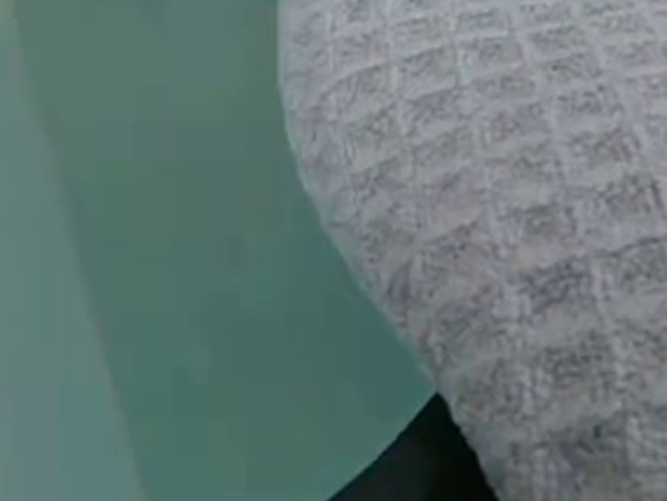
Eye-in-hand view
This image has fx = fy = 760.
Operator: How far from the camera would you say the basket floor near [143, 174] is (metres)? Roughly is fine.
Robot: Its depth is about 0.18 meters.
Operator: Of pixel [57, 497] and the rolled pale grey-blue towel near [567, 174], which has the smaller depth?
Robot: The rolled pale grey-blue towel near [567, 174], I think.
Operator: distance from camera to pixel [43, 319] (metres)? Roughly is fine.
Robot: That's 0.19 meters.
